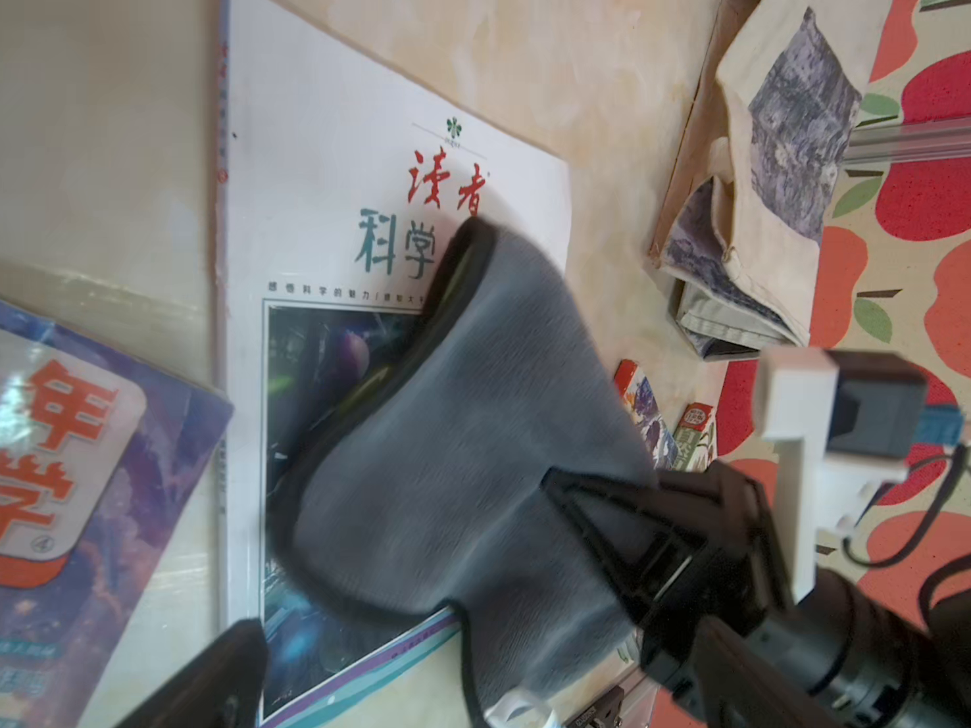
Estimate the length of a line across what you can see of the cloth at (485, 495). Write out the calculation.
Real span ~ 15.0 cm
Endpoints: (368, 621), (603, 368)
Apparent span = sqrt((603 - 368)**2 + (621 - 368)**2) = 345 px
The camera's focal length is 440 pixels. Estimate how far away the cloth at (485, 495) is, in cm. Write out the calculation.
Depth = focal length * real span / apparent span = 440 * 15.0 / 345 = 19.1 cm
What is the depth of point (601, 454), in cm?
20.9
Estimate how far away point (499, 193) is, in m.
0.230
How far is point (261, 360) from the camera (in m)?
0.157
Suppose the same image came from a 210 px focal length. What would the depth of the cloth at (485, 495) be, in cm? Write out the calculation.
Depth = focal length * real span / apparent span = 210 * 15.0 / 345 = 9.1 cm
